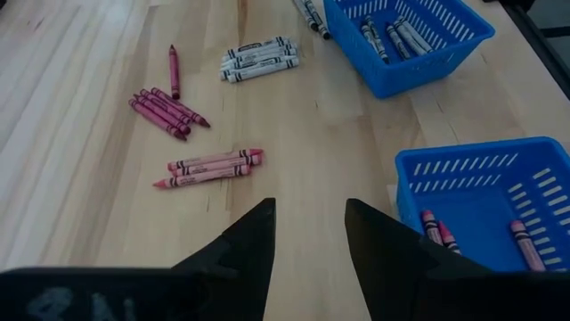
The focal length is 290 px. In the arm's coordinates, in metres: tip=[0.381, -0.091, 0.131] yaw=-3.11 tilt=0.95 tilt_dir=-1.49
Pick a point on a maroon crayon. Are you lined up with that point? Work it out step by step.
Maroon crayon: pixel (173, 120)
Where the gripper would land if it went straight down: (314, 285)
Offset right in the picture ≈ -0.138 m
Offset up in the picture ≈ 0.160 m
Picture right, in the arm's axes = (cos(yaw), sin(yaw)) = (cos(-3.11), sin(-3.11)) = (-1.000, -0.032)
Picture up, in the arm's axes = (-sin(yaw), cos(yaw)) = (0.032, -1.000)
Move = offset right × picture right + offset up × picture up = -0.138 × (-1.000, -0.032) + 0.160 × (0.032, -1.000) = (0.143, -0.156) m
Target = tip + move = (0.381, -0.091) + (0.143, -0.156) = (0.524, -0.247) m
Distance to move = √(0.143² + (-0.156)²) = 0.212 m
Lined up (within 0.02 m)? 0.212 ≥ 0.02, so no
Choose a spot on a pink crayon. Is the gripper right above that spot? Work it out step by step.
Pink crayon: pixel (238, 170)
Where the gripper would land if it went straight down: (314, 285)
Offset right in the picture ≈ -0.064 m
Offset up in the picture ≈ 0.098 m
Picture right, in the arm's axes = (cos(yaw), sin(yaw)) = (cos(-3.11), sin(-3.11)) = (-1.000, -0.032)
Picture up, in the arm's axes = (-sin(yaw), cos(yaw)) = (0.032, -1.000)
Move = offset right × picture right + offset up × picture up = -0.064 × (-1.000, -0.032) + 0.098 × (0.032, -1.000) = (0.067, -0.096) m
Target = tip + move = (0.381, -0.091) + (0.067, -0.096) = (0.448, -0.187) m
Distance to move = √(0.067² + (-0.096)²) = 0.117 m
Lined up (within 0.02 m)? 0.117 ≥ 0.02, so no
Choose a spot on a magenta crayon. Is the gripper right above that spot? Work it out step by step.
Magenta crayon: pixel (143, 111)
Where the gripper would land if it went straight down: (314, 285)
Offset right in the picture ≈ -0.174 m
Offset up in the picture ≈ 0.178 m
Picture right, in the arm's axes = (cos(yaw), sin(yaw)) = (cos(-3.11), sin(-3.11)) = (-1.000, -0.032)
Picture up, in the arm's axes = (-sin(yaw), cos(yaw)) = (0.032, -1.000)
Move = offset right × picture right + offset up × picture up = -0.174 × (-1.000, -0.032) + 0.178 × (0.032, -1.000) = (0.180, -0.172) m
Target = tip + move = (0.381, -0.091) + (0.180, -0.172) = (0.561, -0.263) m
Distance to move = √(0.180² + (-0.172)²) = 0.249 m
Lined up (within 0.02 m)? 0.249 ≥ 0.02, so no
